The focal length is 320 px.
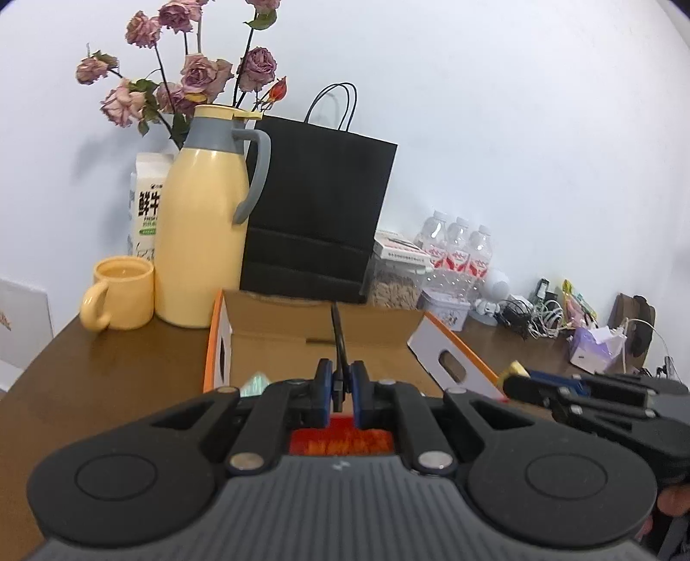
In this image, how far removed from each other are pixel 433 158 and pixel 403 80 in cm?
18.9

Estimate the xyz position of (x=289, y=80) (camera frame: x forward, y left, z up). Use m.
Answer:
(0.554, 0.108, 0.424)

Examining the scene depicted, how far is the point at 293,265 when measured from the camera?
0.585 metres

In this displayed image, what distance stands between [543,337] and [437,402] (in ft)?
2.769

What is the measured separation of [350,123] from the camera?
0.609 meters

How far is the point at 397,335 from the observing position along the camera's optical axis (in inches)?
20.78

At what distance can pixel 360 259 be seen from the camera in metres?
0.595

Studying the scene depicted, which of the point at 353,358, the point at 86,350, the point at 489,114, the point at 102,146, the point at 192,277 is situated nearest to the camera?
the point at 86,350

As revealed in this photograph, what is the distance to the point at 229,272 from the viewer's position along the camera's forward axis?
44.3 centimetres

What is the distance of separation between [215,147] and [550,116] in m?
0.830

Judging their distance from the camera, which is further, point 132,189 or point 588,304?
point 588,304

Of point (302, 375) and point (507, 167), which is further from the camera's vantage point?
point (507, 167)

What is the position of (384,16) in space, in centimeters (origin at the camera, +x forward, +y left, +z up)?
(51.6, -9.2, 59.8)

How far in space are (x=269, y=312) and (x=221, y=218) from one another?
5.78 inches

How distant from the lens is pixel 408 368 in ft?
1.572

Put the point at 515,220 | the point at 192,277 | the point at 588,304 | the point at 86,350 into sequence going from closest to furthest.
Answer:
the point at 86,350
the point at 192,277
the point at 515,220
the point at 588,304

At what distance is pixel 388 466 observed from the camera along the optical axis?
0.191ft

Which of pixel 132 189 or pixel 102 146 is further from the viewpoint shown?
pixel 102 146

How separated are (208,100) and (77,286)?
602mm

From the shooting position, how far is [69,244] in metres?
0.584

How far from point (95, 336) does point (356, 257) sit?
18.06 inches

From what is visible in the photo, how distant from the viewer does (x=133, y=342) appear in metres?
0.361

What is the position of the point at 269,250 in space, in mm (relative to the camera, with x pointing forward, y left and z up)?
(570, 132, 68)
